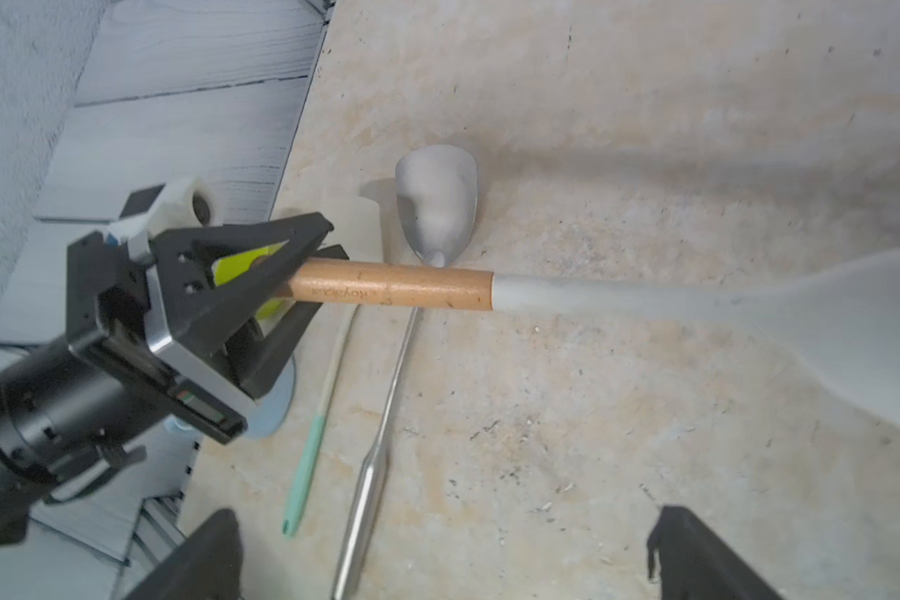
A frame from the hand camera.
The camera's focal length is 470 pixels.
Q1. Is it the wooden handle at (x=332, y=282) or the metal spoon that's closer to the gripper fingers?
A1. Between the metal spoon and the wooden handle, the end-of-arm tool is nearest to the wooden handle.

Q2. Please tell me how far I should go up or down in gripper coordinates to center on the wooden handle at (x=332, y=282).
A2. The TCP, moving up or down in the tool frame to center on the wooden handle at (x=332, y=282), needs to go 2.2 cm down.

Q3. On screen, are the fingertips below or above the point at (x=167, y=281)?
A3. In the image, the fingertips are below the point at (x=167, y=281).

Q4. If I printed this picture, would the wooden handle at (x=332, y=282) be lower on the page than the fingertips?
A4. No.

